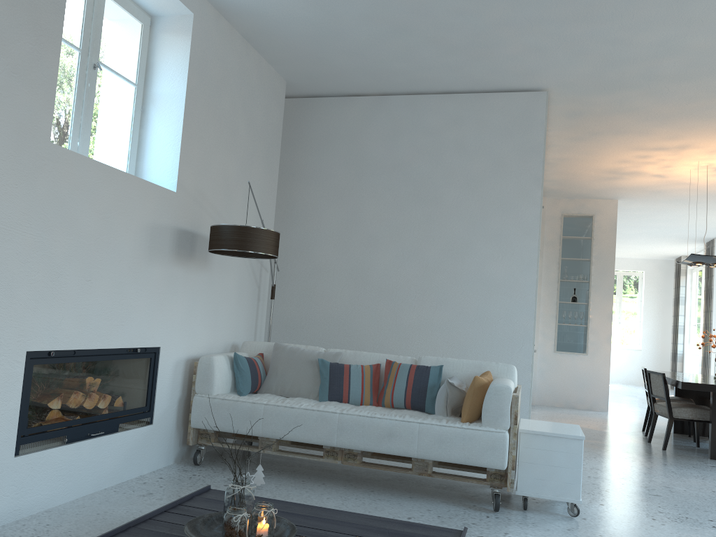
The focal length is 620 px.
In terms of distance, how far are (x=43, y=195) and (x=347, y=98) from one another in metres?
3.51

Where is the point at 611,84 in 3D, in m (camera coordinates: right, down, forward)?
(2.15, -1.62, 5.26)

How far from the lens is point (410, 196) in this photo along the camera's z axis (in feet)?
18.7

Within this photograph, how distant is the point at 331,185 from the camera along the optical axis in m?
5.91

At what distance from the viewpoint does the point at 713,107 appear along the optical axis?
558 centimetres

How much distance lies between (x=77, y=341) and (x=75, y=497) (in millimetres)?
847

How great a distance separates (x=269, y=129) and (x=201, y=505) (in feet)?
11.6

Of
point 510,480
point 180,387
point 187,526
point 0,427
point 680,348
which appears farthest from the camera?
point 680,348

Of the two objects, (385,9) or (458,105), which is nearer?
(385,9)

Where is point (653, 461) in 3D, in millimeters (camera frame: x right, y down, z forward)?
(2699, 1695, 5665)

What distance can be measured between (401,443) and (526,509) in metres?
0.84

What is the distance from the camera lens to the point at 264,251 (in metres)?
4.05

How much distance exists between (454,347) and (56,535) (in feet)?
11.4

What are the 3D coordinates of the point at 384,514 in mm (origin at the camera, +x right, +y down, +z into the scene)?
(152, 1342, 3498)

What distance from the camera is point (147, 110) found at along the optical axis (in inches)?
166

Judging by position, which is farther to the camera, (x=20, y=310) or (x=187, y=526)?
(x=20, y=310)

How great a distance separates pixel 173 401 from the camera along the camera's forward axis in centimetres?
421

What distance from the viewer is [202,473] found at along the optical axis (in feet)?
13.4

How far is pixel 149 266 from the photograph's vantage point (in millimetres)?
3877

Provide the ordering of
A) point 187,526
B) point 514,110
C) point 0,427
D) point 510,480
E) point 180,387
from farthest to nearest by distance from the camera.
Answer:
point 514,110
point 180,387
point 510,480
point 0,427
point 187,526

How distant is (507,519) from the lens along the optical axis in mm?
3580

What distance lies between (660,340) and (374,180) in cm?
1268
